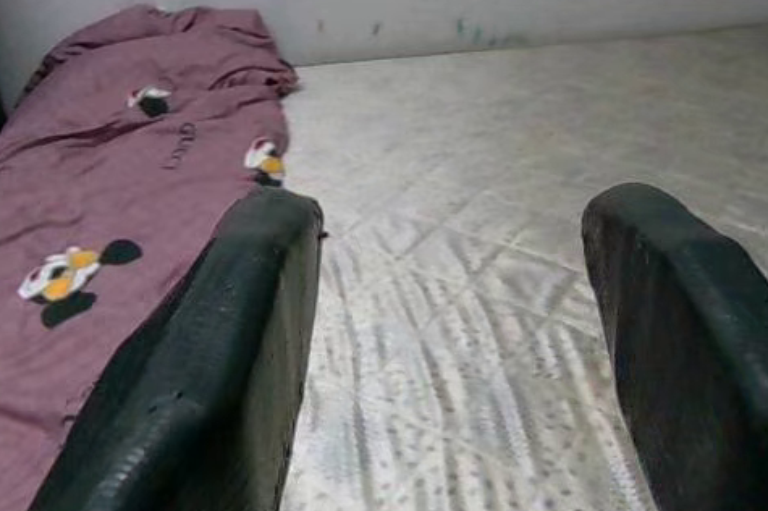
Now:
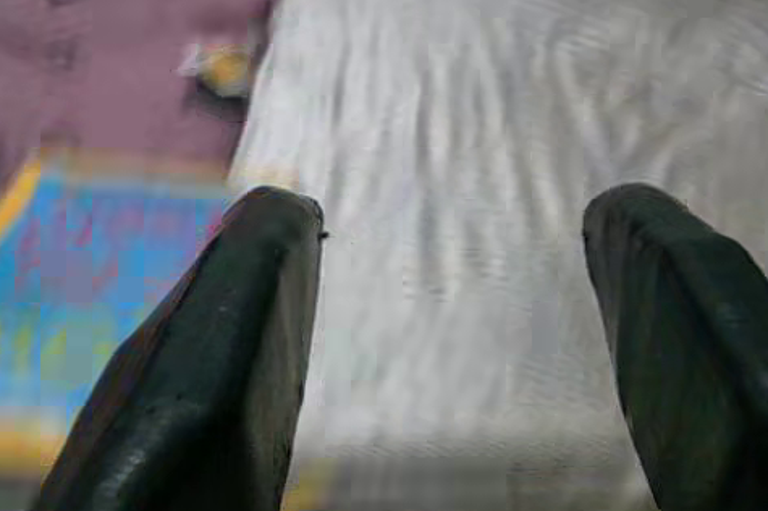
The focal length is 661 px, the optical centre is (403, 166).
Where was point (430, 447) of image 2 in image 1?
out of view
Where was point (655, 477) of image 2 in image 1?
on the gripper
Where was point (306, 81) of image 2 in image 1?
[330, 416]
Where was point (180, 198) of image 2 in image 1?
out of view
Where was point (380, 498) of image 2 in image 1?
out of view
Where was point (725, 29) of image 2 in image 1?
hidden
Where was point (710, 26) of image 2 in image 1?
hidden
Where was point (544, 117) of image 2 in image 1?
[578, 442]
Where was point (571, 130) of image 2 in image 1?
[609, 460]
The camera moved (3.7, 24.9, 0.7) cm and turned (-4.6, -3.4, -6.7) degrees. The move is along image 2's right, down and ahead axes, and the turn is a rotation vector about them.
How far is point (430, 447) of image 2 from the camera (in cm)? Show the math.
Match in image 1: out of view, so can't triangulate
Depth by eye ≈ 30.1 cm
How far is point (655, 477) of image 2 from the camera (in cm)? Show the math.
Match in image 1: it moves with the camera, so can't triangulate
Depth by eye ≈ 7.8 cm
